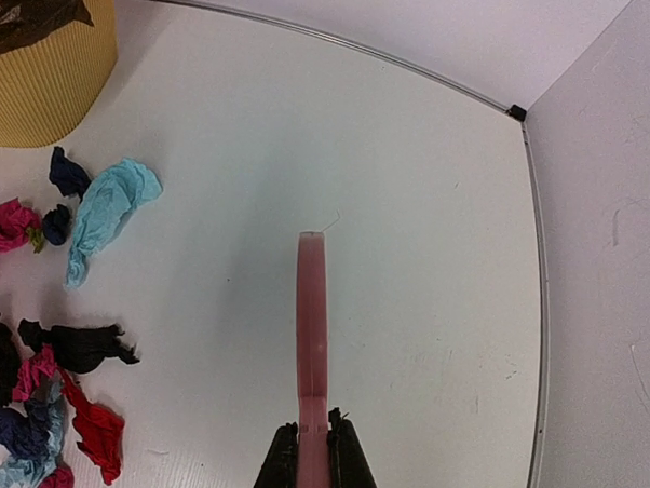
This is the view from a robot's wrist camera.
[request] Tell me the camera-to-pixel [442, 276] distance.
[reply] 0.384 m
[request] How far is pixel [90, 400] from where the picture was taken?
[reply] 0.248 m
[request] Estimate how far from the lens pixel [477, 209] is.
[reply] 0.438 m
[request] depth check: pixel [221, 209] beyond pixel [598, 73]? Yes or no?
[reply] no
